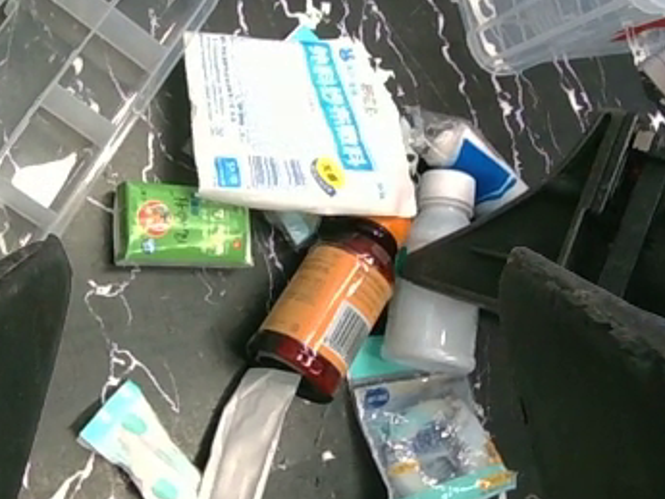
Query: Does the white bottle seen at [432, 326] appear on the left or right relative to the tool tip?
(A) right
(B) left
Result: A
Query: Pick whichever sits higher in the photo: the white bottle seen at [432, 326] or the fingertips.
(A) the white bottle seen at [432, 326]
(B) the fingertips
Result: B
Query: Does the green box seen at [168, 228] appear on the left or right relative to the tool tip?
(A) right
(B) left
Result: B
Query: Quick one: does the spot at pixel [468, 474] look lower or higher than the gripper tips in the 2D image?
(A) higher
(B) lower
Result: B
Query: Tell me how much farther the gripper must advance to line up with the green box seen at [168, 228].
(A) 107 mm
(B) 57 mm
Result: A
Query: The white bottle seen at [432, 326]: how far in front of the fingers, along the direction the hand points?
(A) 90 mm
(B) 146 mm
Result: A
